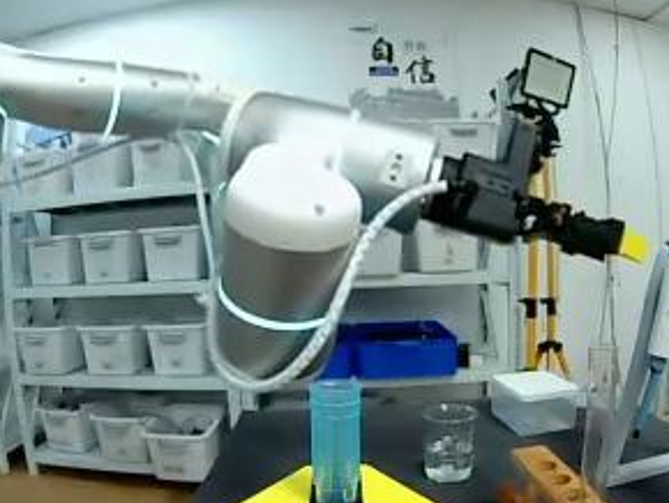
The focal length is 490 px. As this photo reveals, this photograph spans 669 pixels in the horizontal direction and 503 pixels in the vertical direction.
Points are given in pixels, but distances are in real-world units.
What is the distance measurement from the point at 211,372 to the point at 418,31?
2.12m

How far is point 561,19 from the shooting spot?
2.56m

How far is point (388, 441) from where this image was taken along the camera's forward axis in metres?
0.68

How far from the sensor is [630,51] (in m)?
2.58

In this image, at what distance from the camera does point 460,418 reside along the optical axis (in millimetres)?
556

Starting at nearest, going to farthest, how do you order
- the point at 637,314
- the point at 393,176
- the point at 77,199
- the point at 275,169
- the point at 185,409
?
the point at 275,169 < the point at 393,176 < the point at 77,199 < the point at 185,409 < the point at 637,314

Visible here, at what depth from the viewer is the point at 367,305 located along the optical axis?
250.9cm

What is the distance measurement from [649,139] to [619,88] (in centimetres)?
36.9

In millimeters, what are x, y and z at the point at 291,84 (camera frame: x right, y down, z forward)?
(-232, -917, 2551)

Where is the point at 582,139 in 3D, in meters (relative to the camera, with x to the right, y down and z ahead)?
(1.435, -0.679, 2.531)

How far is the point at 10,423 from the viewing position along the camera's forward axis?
2146 millimetres

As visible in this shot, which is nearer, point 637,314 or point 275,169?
point 275,169

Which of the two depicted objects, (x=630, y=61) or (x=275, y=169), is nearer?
(x=275, y=169)

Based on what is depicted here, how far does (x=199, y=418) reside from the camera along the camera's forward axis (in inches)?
84.67

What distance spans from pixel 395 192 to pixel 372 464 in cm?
38.5

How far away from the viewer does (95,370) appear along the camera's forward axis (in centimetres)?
200.7

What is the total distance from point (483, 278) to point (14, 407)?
8.331 ft
